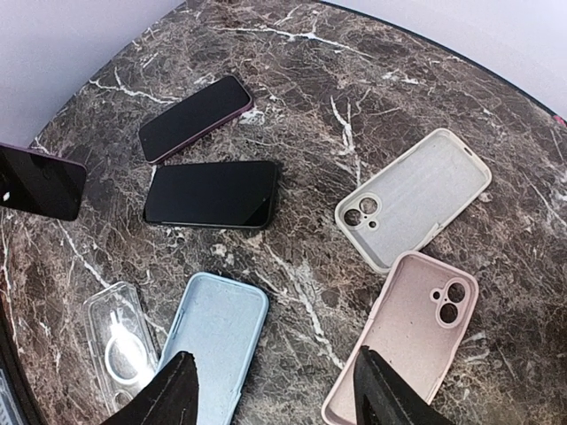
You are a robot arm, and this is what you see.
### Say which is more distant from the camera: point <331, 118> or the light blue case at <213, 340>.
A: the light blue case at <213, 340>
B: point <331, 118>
B: point <331, 118>

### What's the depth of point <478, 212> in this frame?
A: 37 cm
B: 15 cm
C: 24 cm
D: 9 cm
C: 24 cm

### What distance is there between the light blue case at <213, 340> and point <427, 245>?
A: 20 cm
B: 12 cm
A: 20 cm

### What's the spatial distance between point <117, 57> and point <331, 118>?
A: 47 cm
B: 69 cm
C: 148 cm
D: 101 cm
A: 47 cm

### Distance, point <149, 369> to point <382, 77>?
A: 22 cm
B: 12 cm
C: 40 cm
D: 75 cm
C: 40 cm

